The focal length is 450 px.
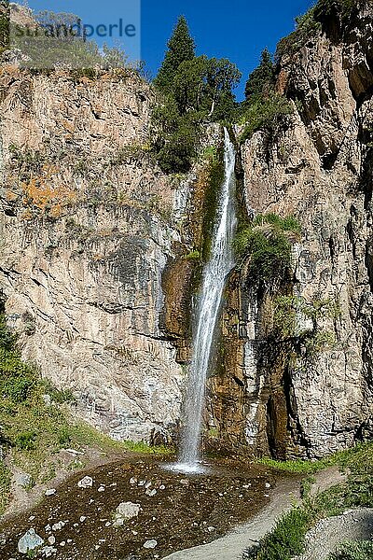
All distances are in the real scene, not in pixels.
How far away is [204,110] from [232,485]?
66.4 feet

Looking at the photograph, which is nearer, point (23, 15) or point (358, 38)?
point (358, 38)

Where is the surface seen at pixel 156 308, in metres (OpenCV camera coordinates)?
(-1.18, 1.11, 17.66)

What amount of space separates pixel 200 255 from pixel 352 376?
26.3 ft

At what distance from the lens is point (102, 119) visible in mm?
21984

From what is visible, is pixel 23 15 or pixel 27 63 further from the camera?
pixel 23 15

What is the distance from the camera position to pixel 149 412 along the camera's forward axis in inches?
667

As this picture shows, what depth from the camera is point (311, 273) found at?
1550 centimetres

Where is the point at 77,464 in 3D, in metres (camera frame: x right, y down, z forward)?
(-3.47, 5.88, 14.48)

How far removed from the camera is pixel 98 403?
17109 millimetres

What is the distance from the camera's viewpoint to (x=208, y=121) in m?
24.3

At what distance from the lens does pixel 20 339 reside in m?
18.4

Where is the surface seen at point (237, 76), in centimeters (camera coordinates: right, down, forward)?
(306, -1228, 2731)

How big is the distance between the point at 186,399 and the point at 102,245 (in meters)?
6.99

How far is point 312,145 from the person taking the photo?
18.7 metres

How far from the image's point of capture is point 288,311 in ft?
49.9

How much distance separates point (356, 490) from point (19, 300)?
14.2 m

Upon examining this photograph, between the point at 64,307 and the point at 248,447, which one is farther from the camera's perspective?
the point at 64,307

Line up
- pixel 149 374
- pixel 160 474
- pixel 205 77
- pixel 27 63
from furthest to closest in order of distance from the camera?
pixel 205 77
pixel 27 63
pixel 149 374
pixel 160 474

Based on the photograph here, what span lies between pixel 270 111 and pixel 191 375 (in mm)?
11734

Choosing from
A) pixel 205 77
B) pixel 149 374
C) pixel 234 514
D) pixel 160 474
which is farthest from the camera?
pixel 205 77

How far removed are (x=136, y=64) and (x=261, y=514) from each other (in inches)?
869

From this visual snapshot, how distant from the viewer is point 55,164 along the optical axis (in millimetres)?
20234
